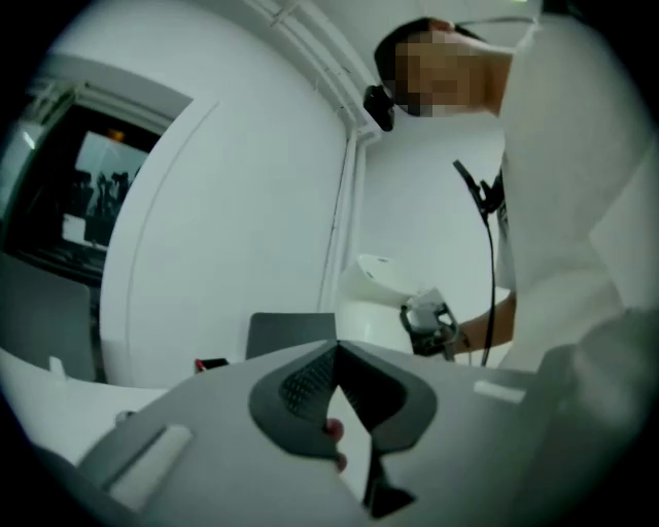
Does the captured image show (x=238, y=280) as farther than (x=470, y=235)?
No

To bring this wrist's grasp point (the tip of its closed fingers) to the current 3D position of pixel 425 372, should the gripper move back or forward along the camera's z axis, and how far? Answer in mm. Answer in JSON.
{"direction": "back", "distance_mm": 53}

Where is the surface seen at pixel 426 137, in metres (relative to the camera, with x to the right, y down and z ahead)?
(1.019, -1.354, 1.241)

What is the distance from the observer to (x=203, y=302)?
48.1 centimetres

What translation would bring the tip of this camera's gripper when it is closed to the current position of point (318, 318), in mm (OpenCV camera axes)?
(-62, 174, 502)

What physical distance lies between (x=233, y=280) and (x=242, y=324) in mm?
204

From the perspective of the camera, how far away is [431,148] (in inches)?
46.65

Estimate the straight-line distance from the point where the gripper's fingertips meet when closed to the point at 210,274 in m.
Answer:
0.618

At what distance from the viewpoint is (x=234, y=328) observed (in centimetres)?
57.7

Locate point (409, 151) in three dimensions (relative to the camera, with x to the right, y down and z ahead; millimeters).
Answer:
(800, -1155, 1308)

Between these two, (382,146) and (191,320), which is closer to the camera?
(191,320)

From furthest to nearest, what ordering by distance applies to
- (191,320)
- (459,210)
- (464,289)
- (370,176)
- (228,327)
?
1. (370,176)
2. (459,210)
3. (464,289)
4. (228,327)
5. (191,320)

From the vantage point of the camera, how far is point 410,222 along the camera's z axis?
1.127m

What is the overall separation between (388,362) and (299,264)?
0.838 metres

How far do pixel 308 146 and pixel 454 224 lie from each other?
1.177 metres

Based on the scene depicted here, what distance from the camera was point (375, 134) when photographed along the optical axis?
53.61 inches

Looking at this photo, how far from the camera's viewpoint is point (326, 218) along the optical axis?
1078 millimetres

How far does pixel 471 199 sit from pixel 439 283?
73.7 cm

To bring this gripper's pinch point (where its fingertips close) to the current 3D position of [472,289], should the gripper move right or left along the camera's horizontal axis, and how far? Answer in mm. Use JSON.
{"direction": "right", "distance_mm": 896}

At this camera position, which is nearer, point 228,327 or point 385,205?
point 228,327

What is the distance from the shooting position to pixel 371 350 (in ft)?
0.300

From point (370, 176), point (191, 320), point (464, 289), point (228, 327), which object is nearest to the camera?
point (191, 320)

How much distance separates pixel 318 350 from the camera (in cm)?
9.2

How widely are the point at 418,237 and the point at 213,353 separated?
4.561 feet

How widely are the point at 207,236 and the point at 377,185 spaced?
1.422 metres

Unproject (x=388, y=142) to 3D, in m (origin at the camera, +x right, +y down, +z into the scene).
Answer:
(0.656, -1.397, 1.472)

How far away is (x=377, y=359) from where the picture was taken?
0.078m
